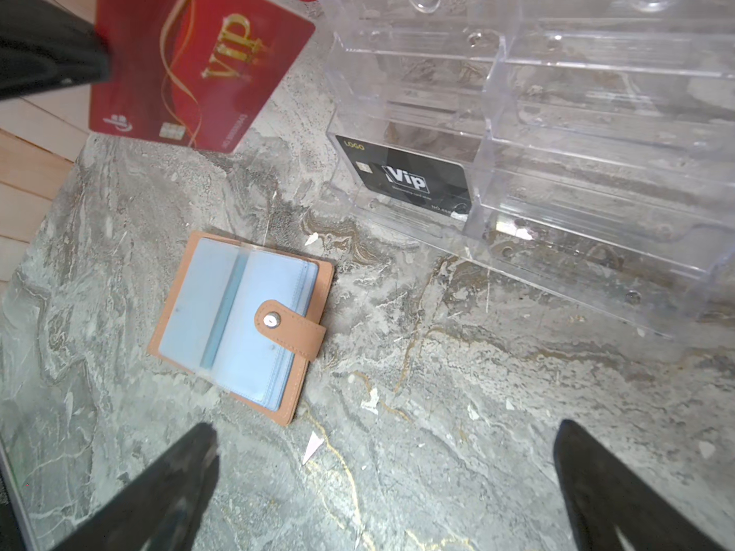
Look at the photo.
To tap the red credit card near [205, 46] on the edge farthest from the gripper, which edge should the gripper aim for, right or left as seen by the camera?
left
Which side of the gripper, right or left, faces toward the red credit card near [205, 46] in the camera image?
left
